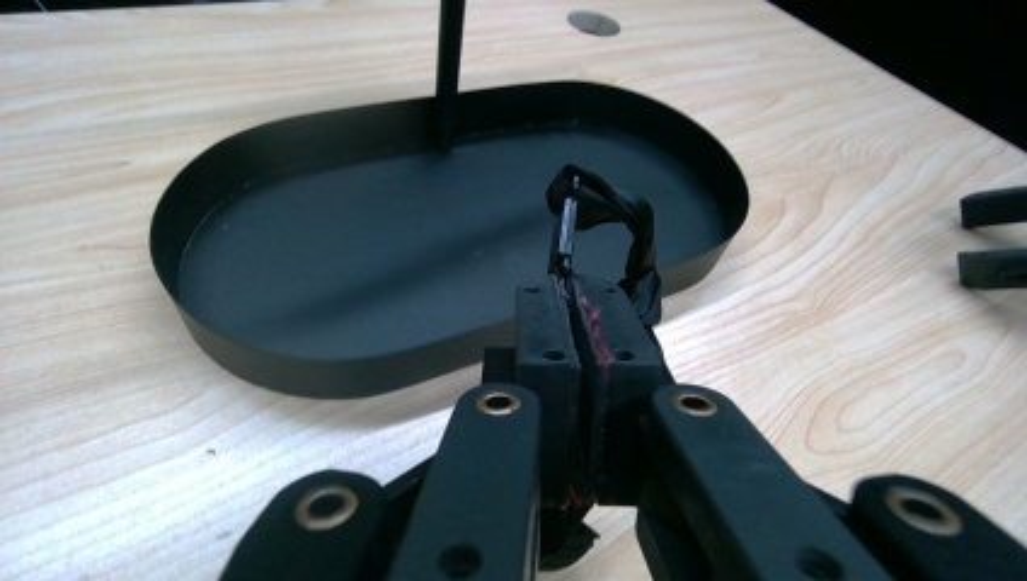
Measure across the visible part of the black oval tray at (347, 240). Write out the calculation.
True size ≈ 30.1 cm
Edges: (172, 295), (729, 156)
Size in the image = √((729 − 172)² + (295 − 156)²) = 574 px
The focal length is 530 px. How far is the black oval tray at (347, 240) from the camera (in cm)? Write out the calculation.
Depth = focal length × true size ÷ size in the image = 530 × 30.1 ÷ 574 = 27.8 cm
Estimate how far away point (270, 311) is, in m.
0.226
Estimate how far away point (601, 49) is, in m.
0.440
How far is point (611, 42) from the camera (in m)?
0.452
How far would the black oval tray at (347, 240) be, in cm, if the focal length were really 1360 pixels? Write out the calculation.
Depth = focal length × true size ÷ size in the image = 1360 × 30.1 ÷ 574 = 71.3 cm
